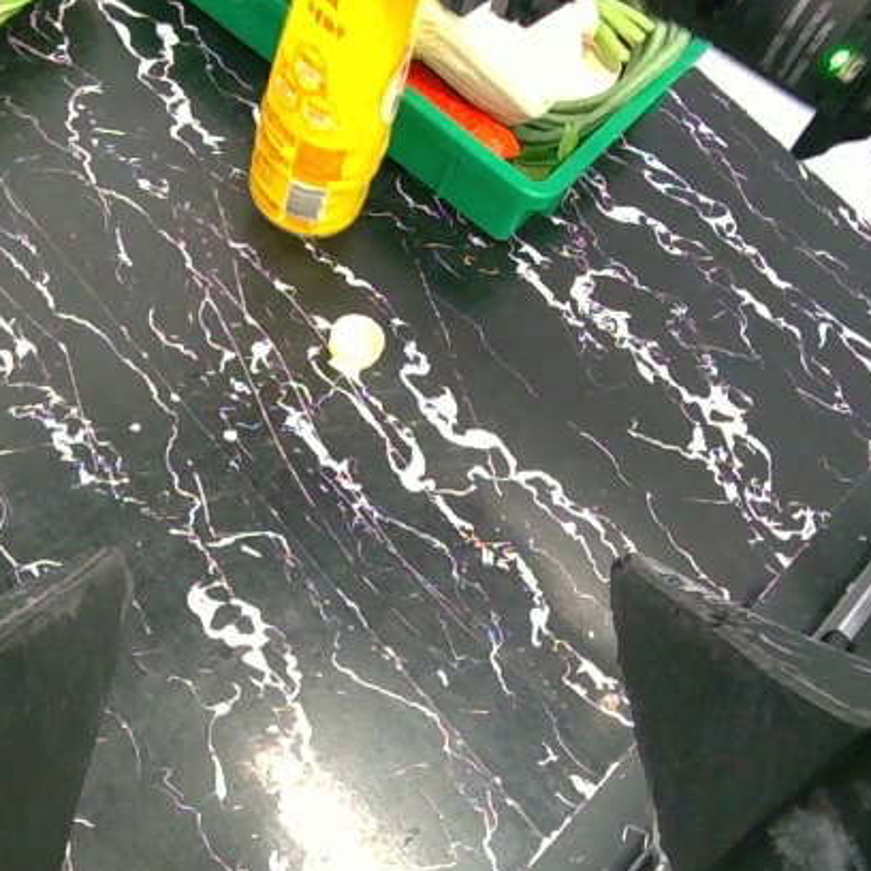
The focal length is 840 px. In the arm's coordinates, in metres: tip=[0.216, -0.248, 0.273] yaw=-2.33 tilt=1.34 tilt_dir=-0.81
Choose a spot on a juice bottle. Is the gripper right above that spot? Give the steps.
Juice bottle: pixel (336, 86)
Spot straight below the gripper: (240, 757)
Gap right in the picture ≈ 0.010 m
Gap up in the picture ≈ 0.291 m
Picture right, in the arm's axes = (cos(yaw), sin(yaw)) = (cos(-2.33), sin(-2.33)) = (-0.688, -0.725)
Picture up, in the arm's axes = (-sin(yaw), cos(yaw)) = (0.725, -0.688)
Move = gap right × picture right + gap up × picture up = 0.010 × (-0.688, -0.725) + 0.291 × (0.725, -0.688) = (0.204, -0.207) m
New position = tip + move = (0.216, -0.248) + (0.204, -0.207) = (0.420, -0.455) m
Distance to move = √(0.204² + (-0.207)²) = 0.291 m
Lined up (within 0.02 m)? 0.291 ≥ 0.02, so no
